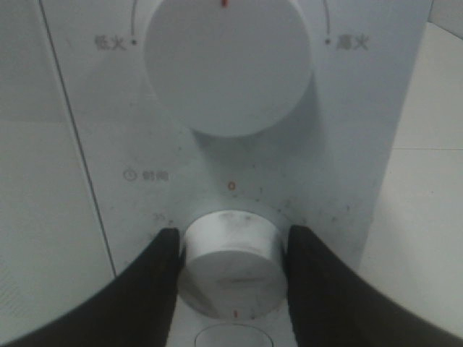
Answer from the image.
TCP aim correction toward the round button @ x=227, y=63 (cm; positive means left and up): (+0, +6)
